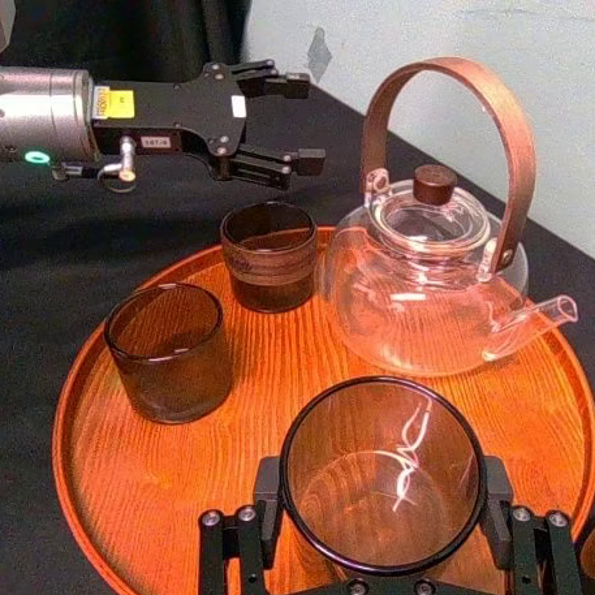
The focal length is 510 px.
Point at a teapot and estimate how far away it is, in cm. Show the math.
Location: (425, 272)
Edges: (389, 76), (466, 369)
Size in pixels = sqrt((466 - 389)**2 + (369 - 76)**2) = 303 px
Actual size ~ 18.3 cm
Depth = focal length * actual size / size in pixels = 510 * 18.3 / 303 = 30.8 cm
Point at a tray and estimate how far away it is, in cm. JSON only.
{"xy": [138, 478], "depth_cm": 28.2}
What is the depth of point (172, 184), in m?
0.541
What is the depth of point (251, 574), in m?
0.142
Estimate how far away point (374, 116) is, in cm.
32.5
